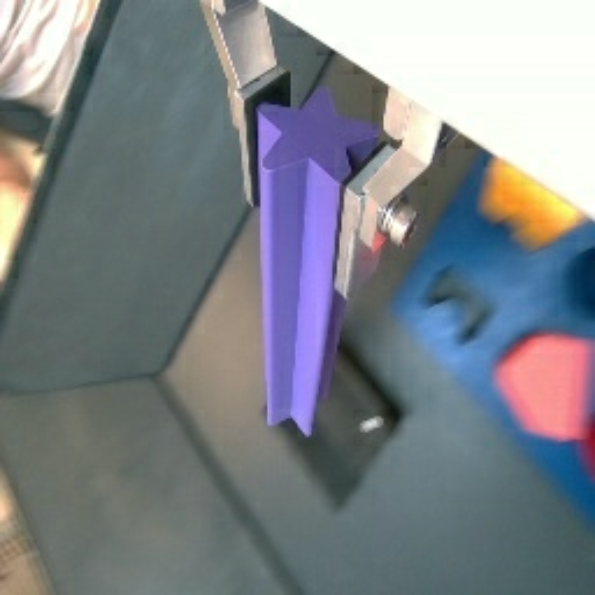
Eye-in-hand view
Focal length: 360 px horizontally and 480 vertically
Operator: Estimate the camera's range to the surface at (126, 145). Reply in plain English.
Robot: The distance between the lens and the surface at (126, 145) is 42.0 cm.
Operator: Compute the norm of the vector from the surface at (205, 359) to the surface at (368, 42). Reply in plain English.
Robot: The estimated distance from the surface at (368, 42) to the surface at (205, 359) is 46.3 cm.
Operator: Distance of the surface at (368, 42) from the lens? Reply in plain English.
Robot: The surface at (368, 42) is at a depth of 7.8 cm.
